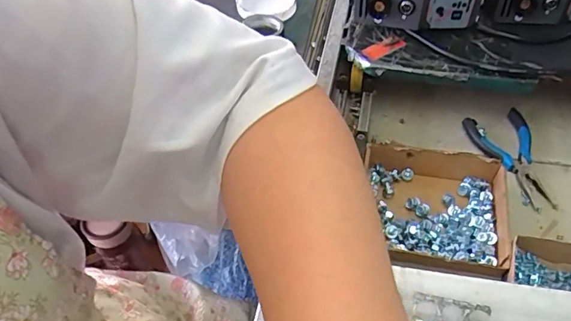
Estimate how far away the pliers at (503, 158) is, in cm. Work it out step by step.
Edge pixels: (473, 118), (554, 209)
Real span parallel to the image plane ≈ 16.1 cm
Span in the image = √((554 − 473)² + (209 − 118)²) = 122 px
Focal length ≈ 450 px
Depth = focal length × real span / span in the image = 450 × 16.1 / 122 = 59.4 cm
